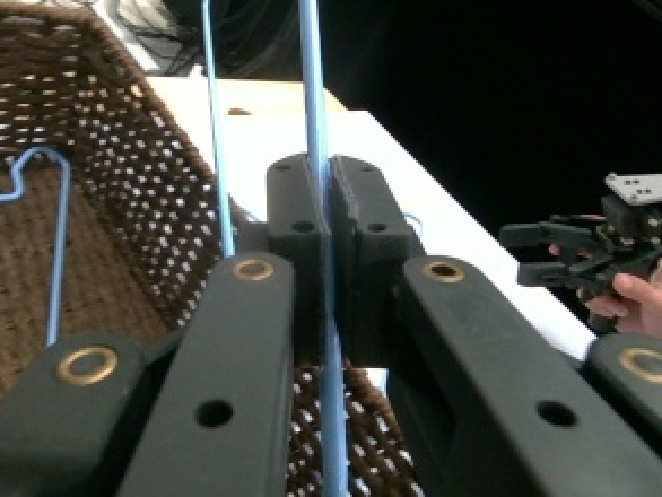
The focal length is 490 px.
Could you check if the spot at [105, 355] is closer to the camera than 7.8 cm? yes
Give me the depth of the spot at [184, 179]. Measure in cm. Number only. 27.2
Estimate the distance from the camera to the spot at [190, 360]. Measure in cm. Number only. 6.0
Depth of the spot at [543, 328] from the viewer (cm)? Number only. 60.9
